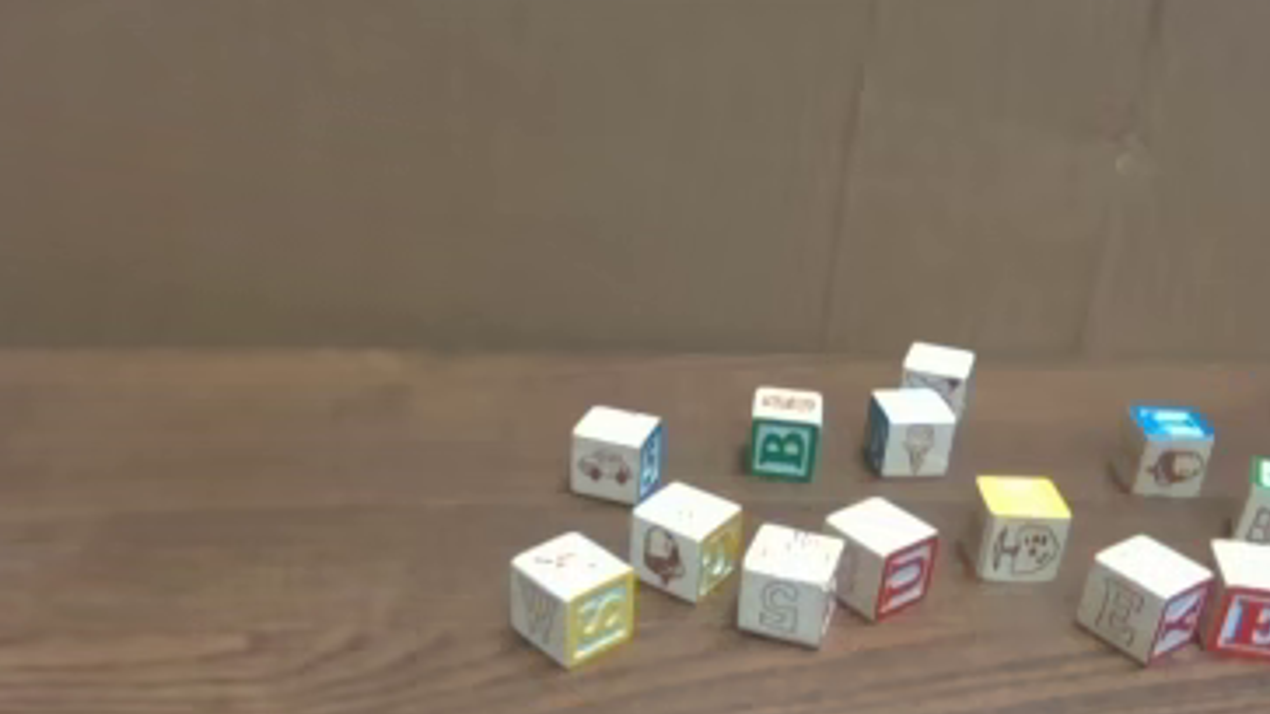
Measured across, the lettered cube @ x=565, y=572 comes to forty-four millimetres.
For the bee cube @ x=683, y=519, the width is forty millimetres.
